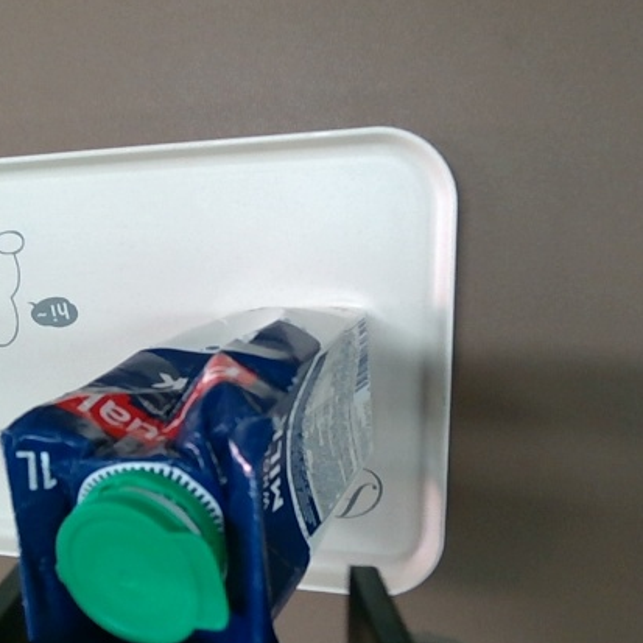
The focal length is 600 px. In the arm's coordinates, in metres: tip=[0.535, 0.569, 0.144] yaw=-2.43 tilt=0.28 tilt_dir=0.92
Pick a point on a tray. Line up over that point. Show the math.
Tray: pixel (94, 254)
Where the gripper would land: (202, 589)
Gap right in the image ≈ -0.104 m
Gap up in the image ≈ 0.094 m
Image right, in the arm's axes = (cos(yaw), sin(yaw)) = (cos(-2.43), sin(-2.43)) = (-0.757, -0.653)
Image up, in the arm's axes = (-sin(yaw), cos(yaw)) = (0.653, -0.757)
Move = gap right × image right + gap up × image up = -0.104 × (-0.757, -0.653) + 0.094 × (0.653, -0.757) = (0.140, -0.003) m
New position = tip + move = (0.535, 0.569) + (0.140, -0.003) = (0.675, 0.566) m
Distance to move = √(0.140² + (-0.003)²) = 0.140 m
Lined up to begin with (within 0.02 m)? 0.140 ≥ 0.02, so no
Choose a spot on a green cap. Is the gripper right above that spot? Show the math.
Green cap: pixel (139, 547)
Where the gripper would land: (202, 589)
Gap right in the image ≈ 0.008 m (measured in the arm's xy plane; from this camera angle, the point appears left of the landing spot)
Gap up in the image ≈ 0.040 m
Image right, in the arm's axes = (cos(yaw), sin(yaw)) = (cos(-2.43), sin(-2.43)) = (-0.757, -0.653)
Image up, in the arm's axes = (-sin(yaw), cos(yaw)) = (0.653, -0.757)
Move = gap right × image right + gap up × image up = 0.008 × (-0.757, -0.653) + 0.040 × (0.653, -0.757) = (0.020, -0.036) m
New position = tip + move = (0.535, 0.569) + (0.020, -0.036) = (0.555, 0.533) m
Distance to move = √(0.020² + (-0.036)²) = 0.041 m
Lined up (within 0.02 m)? 0.041 ≥ 0.02, so no
